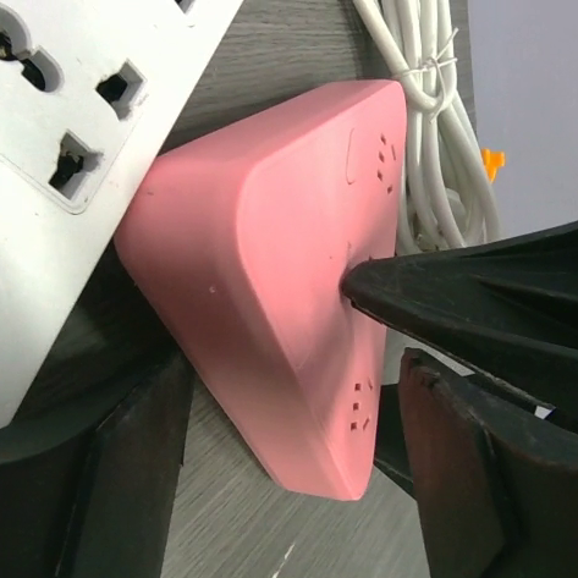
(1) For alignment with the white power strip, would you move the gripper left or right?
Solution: left
